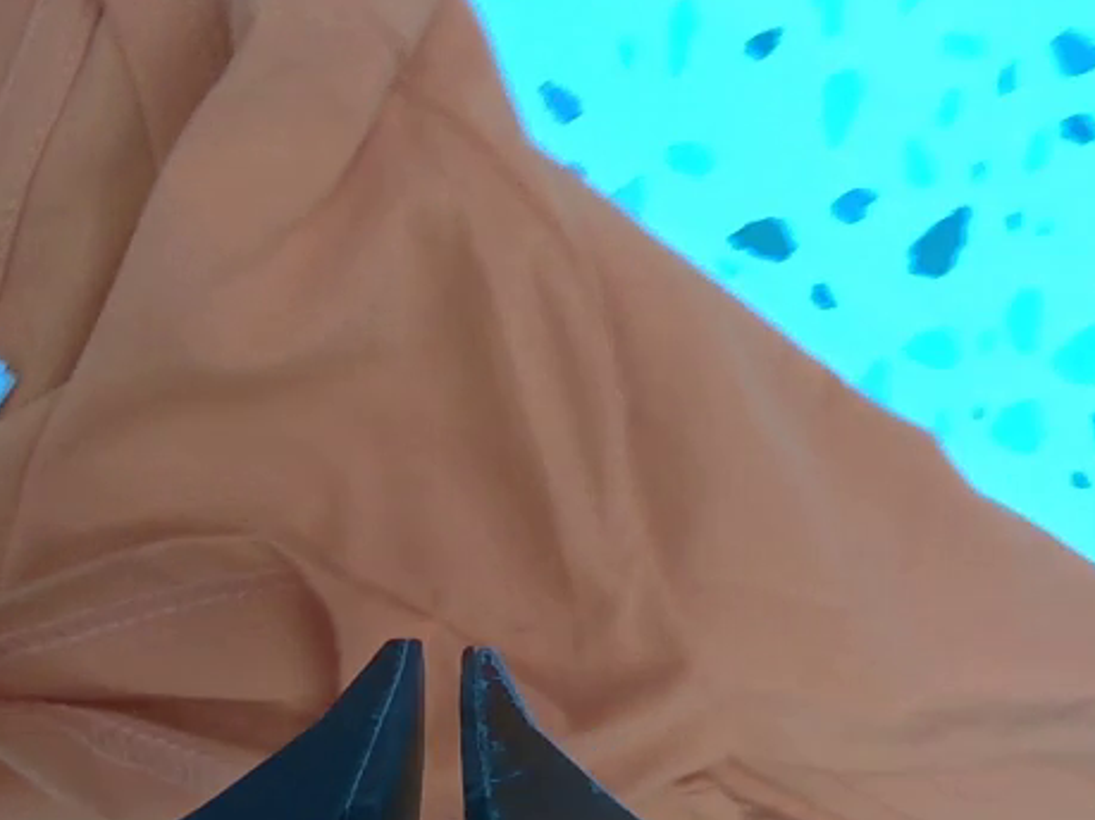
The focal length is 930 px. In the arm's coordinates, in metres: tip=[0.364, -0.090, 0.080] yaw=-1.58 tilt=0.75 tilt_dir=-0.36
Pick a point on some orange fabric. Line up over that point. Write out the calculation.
Orange fabric: at (368, 384)
Where the gripper would land: (365, 582)
Offset right in the image ≈ 0.001 m
Offset up in the image ≈ 0.043 m
Image right, in the arm's axes = (cos(yaw), sin(yaw)) = (cos(-1.58), sin(-1.58)) = (-0.009, -1.000)
Image up, in the arm's axes = (-sin(yaw), cos(yaw)) = (1.000, -0.009)
Move = offset right · image right + offset up · image up = 0.001 · (-0.009, -1.000) + 0.043 · (1.000, -0.009) = (0.043, -0.001) m
New position = tip + move = (0.364, -0.090) + (0.043, -0.001) = (0.407, -0.091) m
Distance to move = √(0.043² + (-0.001)²) = 0.043 m
Lined up to begin with (within 0.02 m)? 0.043 ≥ 0.02, so no
